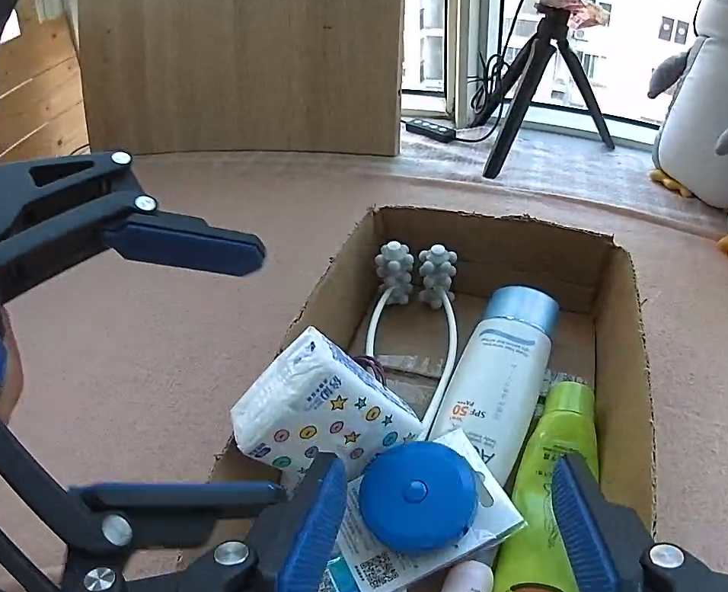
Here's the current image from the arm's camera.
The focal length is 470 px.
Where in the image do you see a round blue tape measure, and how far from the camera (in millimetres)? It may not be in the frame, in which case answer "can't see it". (x=422, y=495), 177 millimetres
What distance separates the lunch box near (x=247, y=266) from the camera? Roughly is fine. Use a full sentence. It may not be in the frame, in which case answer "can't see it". can't see it
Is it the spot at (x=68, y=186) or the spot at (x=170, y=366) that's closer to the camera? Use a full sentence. The nearer to the camera, of the spot at (x=68, y=186) and the spot at (x=170, y=366), is the spot at (x=68, y=186).
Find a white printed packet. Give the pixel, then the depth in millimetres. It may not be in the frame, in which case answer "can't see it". (x=362, y=564), 176 millimetres
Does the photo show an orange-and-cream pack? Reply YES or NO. NO
